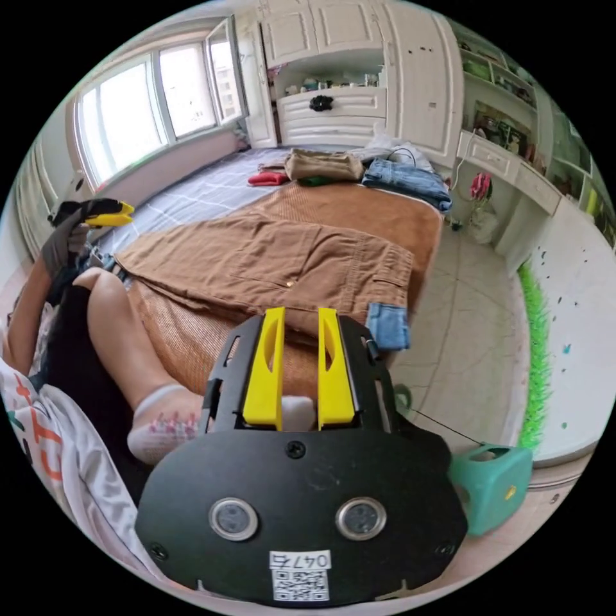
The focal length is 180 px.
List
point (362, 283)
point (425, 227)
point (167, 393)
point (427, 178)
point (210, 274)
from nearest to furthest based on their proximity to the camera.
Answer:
1. point (167, 393)
2. point (362, 283)
3. point (210, 274)
4. point (425, 227)
5. point (427, 178)

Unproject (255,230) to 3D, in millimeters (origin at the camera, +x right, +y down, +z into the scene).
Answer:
(-170, -263, 524)

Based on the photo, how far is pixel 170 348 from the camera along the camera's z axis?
313mm

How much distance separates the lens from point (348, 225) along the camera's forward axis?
21.74 inches

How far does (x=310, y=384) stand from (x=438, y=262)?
156.6 centimetres

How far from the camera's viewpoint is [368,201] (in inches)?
26.01

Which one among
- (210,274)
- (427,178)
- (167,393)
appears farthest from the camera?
(427,178)

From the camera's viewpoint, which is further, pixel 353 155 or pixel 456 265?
pixel 456 265

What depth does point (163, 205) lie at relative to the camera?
3.410ft

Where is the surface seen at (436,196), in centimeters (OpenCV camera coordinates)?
(59.8, -54.6, 61.8)

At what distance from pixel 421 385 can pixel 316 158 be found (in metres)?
1.36

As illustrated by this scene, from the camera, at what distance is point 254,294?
35.4cm

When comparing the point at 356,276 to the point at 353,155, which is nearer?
the point at 356,276

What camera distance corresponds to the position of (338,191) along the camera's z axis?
729 millimetres

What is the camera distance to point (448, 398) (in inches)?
29.01

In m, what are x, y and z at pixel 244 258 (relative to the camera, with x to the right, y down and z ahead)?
(-0.174, -0.144, 0.452)

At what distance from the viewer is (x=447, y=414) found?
2.265 feet

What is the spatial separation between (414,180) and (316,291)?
0.90 metres

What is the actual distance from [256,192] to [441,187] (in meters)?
1.00

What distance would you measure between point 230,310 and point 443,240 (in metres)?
1.97

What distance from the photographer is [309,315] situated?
304mm

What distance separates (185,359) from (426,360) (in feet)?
3.56

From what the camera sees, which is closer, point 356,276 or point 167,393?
point 167,393
